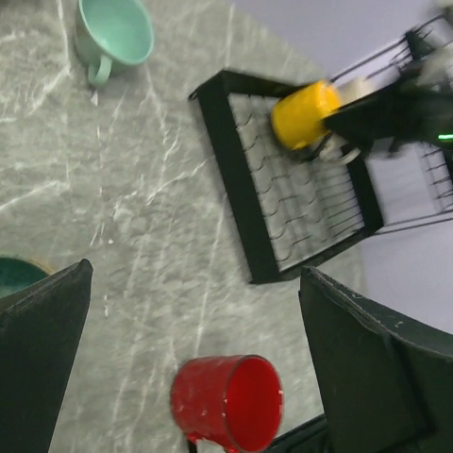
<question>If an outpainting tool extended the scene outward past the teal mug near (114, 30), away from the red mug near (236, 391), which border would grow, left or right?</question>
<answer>left</answer>
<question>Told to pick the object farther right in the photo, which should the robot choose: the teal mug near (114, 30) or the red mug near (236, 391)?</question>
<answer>the red mug</answer>
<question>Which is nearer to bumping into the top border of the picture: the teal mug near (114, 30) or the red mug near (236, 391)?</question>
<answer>the teal mug</answer>
